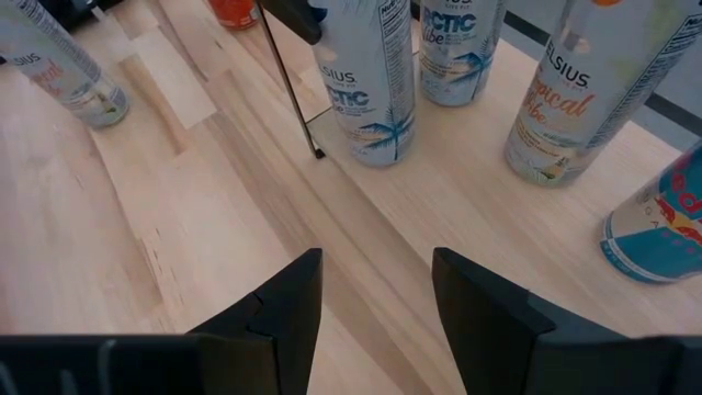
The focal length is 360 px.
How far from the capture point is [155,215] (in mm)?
347

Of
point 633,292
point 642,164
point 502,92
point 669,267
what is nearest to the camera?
point 669,267

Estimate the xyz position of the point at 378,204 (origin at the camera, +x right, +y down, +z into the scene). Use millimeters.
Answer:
(24, 4, 274)

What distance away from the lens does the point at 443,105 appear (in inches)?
12.05

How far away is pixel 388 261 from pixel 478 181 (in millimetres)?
96

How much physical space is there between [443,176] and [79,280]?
33.9cm

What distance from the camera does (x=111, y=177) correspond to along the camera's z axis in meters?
0.377

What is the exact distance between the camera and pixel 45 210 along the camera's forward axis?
1.208 ft

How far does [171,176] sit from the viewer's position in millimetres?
367

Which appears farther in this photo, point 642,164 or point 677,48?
point 642,164

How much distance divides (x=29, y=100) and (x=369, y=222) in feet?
1.562

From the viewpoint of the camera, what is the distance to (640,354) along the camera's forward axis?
4.0cm

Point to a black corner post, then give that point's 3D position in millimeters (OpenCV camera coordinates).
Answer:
[291, 92], at (-39, -73, 243)

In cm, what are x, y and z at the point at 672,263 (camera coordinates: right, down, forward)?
(17.5, 3.4, 18.9)

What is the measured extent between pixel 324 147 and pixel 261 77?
0.172 metres

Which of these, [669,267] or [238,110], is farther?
[238,110]

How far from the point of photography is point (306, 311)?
0.079 meters

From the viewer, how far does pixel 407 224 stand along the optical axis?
26.3 cm
